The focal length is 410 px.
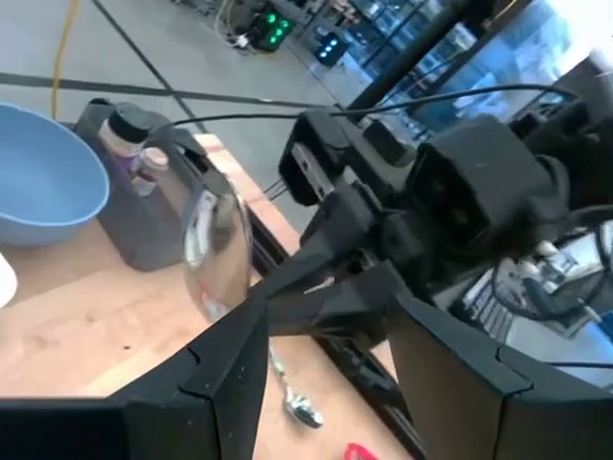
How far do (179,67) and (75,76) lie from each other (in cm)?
100.9

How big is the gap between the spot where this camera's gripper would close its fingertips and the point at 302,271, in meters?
0.084

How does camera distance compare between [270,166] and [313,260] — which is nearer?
[313,260]

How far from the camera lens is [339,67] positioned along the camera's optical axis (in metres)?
4.927

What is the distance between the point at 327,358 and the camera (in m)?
0.598

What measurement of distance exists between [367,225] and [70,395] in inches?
11.53

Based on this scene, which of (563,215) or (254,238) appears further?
(254,238)

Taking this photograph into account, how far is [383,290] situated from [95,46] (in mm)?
2778

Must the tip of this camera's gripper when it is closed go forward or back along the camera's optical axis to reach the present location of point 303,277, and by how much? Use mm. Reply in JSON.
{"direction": "forward", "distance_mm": 85}

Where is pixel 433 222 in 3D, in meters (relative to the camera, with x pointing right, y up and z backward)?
(0.062, 0.003, -0.206)

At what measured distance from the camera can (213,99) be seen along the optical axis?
3009 mm

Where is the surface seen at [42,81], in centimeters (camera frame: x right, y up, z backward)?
(-122.8, 69.3, -185.9)

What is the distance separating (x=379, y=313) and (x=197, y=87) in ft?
10.027

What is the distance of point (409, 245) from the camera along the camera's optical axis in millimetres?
200

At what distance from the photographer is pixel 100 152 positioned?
440 millimetres

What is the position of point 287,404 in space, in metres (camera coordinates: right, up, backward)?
(-0.022, -0.206, -0.485)

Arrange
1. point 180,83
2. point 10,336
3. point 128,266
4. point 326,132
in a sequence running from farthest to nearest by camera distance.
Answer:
point 180,83 > point 128,266 > point 10,336 > point 326,132

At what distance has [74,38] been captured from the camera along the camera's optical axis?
228.3 cm

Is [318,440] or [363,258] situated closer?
[363,258]

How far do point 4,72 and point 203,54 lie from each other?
193.3 cm

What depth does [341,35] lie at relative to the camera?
4807 mm

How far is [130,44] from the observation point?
8.894ft

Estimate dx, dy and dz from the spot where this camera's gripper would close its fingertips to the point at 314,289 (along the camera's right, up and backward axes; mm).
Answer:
(-1, -7, -79)

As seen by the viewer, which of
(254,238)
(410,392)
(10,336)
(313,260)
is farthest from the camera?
(254,238)

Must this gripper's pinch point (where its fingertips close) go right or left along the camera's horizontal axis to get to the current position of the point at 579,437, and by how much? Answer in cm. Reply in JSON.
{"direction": "right", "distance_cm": 2.5}

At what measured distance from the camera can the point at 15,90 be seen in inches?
66.92

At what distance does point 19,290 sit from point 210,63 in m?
3.421
